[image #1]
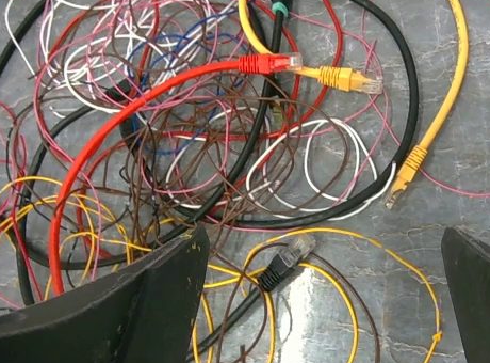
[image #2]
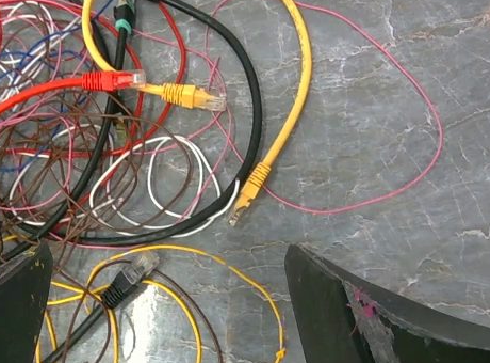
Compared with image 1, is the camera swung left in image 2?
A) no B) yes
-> A)
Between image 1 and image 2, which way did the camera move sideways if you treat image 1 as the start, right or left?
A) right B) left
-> A)
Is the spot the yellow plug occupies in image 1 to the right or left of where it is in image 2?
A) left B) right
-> B)
